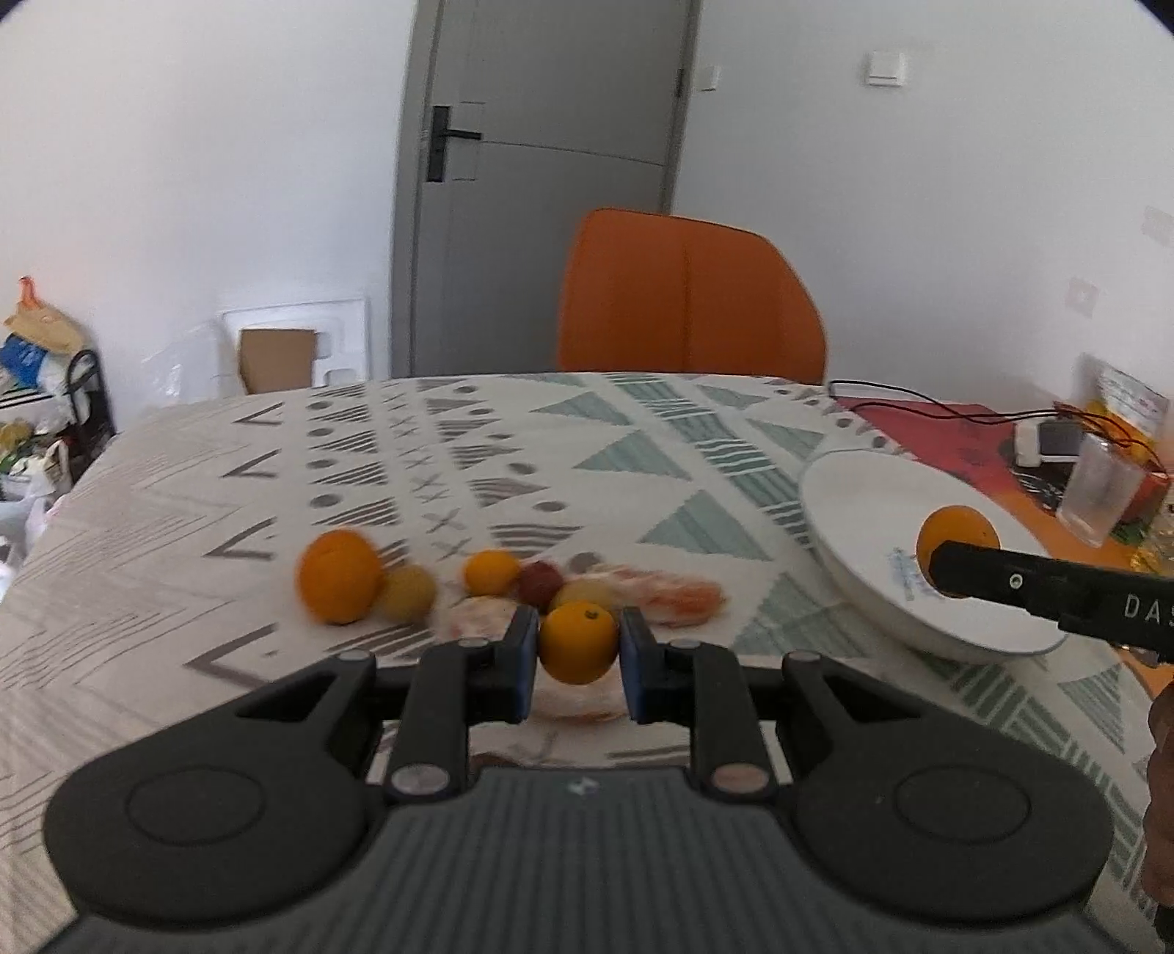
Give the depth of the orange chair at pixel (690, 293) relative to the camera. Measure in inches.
32in

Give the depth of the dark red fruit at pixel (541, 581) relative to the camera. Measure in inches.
10in

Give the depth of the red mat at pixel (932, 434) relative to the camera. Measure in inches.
22in

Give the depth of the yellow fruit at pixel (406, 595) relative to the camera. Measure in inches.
9in

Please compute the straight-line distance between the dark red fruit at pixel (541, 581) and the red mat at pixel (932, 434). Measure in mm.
552mm

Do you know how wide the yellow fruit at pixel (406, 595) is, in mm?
24mm

